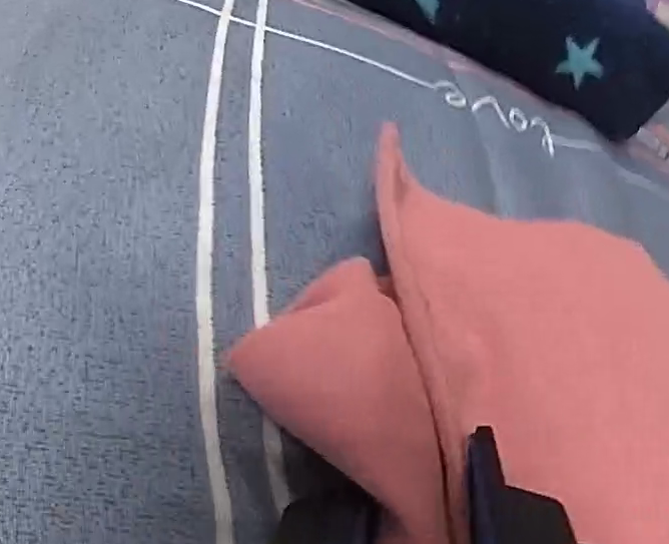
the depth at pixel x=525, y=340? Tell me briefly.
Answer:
The camera sees pixel x=525, y=340 at a depth of 0.156 metres.
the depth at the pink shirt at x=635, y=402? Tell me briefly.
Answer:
The camera sees the pink shirt at x=635, y=402 at a depth of 0.162 metres.
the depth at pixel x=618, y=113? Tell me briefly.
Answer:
The camera sees pixel x=618, y=113 at a depth of 0.299 metres.
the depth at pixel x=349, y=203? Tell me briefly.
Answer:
The camera sees pixel x=349, y=203 at a depth of 0.168 metres.
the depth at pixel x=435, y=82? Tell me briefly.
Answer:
The camera sees pixel x=435, y=82 at a depth of 0.240 metres.
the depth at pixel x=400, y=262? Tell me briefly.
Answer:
The camera sees pixel x=400, y=262 at a depth of 0.146 metres.
